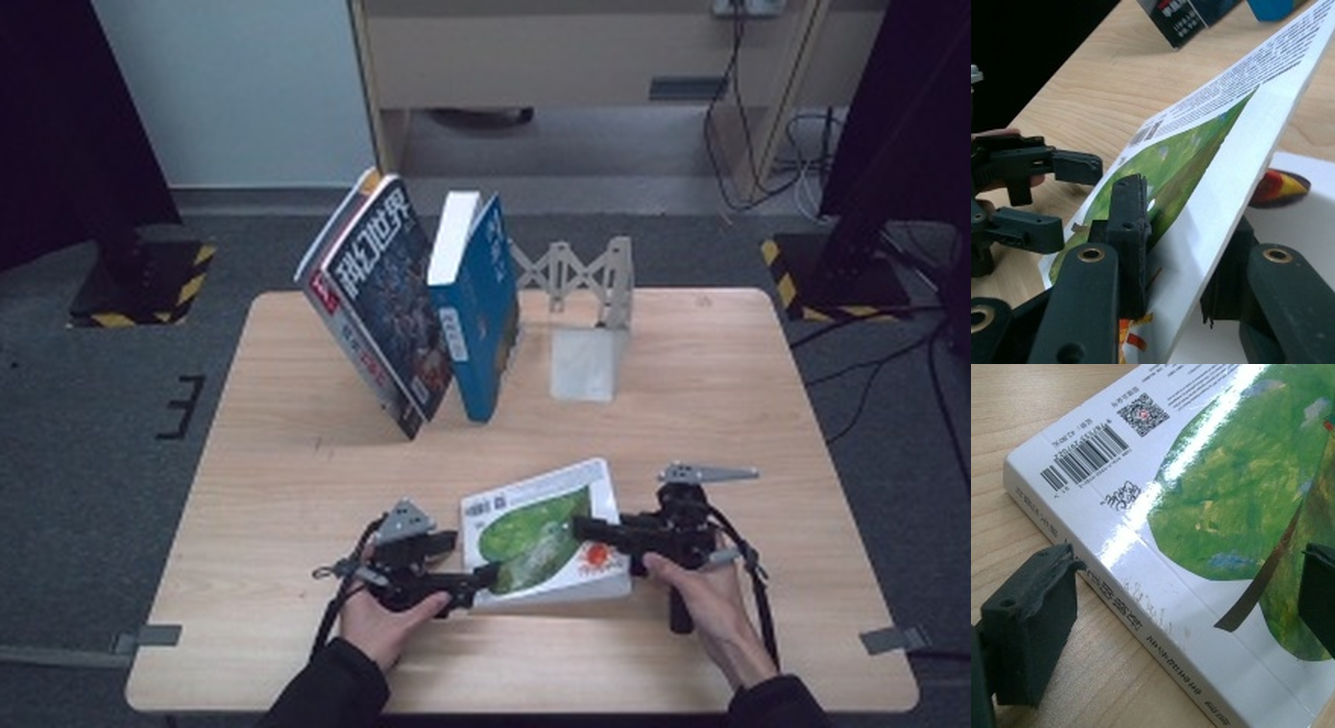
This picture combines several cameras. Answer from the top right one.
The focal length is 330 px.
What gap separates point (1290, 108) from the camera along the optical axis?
8.2cm

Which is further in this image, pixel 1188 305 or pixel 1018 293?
pixel 1018 293

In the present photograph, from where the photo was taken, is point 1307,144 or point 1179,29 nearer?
point 1307,144

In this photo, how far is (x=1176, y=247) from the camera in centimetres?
8.8

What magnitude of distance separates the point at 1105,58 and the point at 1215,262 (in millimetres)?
410

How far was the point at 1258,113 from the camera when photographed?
0.09m

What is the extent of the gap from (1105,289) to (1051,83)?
1.633 ft

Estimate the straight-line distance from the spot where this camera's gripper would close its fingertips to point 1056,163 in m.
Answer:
0.16

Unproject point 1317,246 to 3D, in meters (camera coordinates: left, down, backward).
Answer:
(-0.070, 0.027, -0.143)

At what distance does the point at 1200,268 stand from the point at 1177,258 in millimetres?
11

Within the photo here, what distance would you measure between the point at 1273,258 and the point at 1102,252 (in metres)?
0.04

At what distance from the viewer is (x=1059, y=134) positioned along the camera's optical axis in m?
0.38

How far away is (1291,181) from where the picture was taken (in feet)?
0.55

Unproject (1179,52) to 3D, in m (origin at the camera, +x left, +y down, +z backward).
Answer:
(-0.025, -0.125, -0.319)

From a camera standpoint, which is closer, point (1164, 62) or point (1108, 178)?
point (1108, 178)

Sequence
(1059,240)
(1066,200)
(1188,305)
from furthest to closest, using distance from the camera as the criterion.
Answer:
(1066,200) → (1059,240) → (1188,305)

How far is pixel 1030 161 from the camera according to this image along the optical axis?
245mm

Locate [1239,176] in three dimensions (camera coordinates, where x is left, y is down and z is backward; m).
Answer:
(-0.022, -0.001, -0.083)

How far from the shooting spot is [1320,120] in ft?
0.59

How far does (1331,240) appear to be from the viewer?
14.1cm

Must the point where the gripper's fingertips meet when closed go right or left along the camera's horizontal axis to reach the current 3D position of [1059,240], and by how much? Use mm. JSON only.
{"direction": "left", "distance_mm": 57}

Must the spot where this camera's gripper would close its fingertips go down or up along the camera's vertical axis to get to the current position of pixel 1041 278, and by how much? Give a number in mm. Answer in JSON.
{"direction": "down", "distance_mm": 66}

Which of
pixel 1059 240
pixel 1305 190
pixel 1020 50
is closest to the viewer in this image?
pixel 1305 190

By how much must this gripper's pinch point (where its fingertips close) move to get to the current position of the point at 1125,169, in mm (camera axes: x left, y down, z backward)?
(22, -17, -104)

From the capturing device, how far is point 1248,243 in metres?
0.08

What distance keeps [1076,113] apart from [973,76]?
0.17 metres
